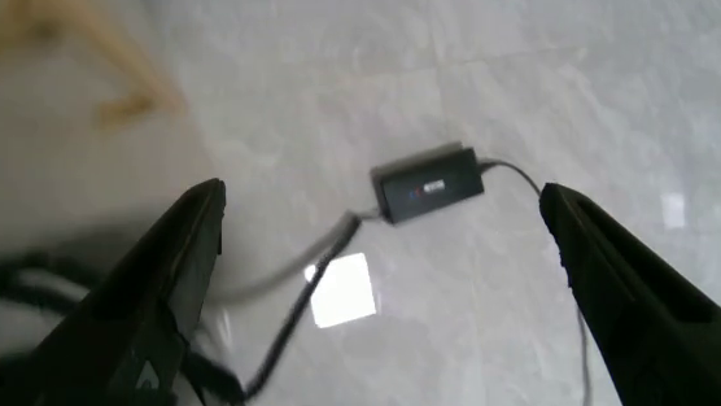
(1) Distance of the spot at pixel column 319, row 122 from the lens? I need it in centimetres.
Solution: 78.6 centimetres
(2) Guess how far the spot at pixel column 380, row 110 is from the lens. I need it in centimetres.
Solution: 81.4 centimetres
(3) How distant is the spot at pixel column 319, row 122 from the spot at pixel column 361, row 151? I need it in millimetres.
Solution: 94 millimetres
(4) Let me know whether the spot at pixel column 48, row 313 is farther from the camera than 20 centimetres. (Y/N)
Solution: Y
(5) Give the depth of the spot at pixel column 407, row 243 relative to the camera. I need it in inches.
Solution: 33.0 inches
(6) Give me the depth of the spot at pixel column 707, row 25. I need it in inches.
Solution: 38.6 inches
